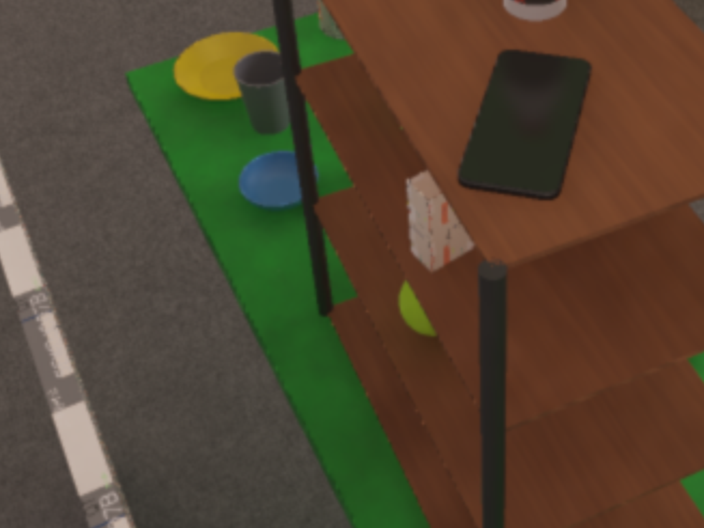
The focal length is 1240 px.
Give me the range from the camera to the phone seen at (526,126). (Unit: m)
0.91
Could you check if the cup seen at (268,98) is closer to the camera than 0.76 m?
no
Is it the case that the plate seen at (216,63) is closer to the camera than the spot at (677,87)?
no
